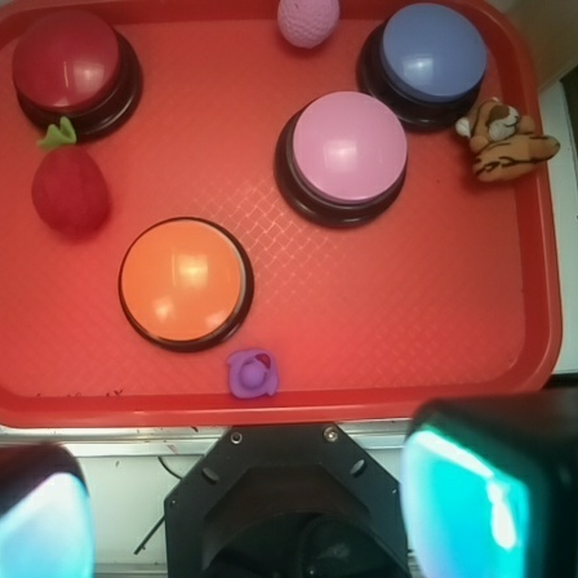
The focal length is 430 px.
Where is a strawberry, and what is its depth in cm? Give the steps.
Position in the image: (67, 192)
Opposite edges: (50, 151), (88, 235)
Span in pixels = √((88 − 50)² + (235 − 151)²) = 92 px
Real span ≈ 5.4 cm
Distance from the camera = focal length × real span / span in pixels = 430 × 5.4 / 92 = 25.2 cm
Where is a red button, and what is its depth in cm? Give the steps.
Position in the image: (67, 66)
Opposite edges: (17, 95), (135, 56)
Span in pixels = √((135 − 17)² + (95 − 56)²) = 124 px
Real span ≈ 8.1 cm
Distance from the camera = focal length × real span / span in pixels = 430 × 8.1 / 124 = 28.1 cm
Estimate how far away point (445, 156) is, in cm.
29.5
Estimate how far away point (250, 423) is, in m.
0.27
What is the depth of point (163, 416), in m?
0.27
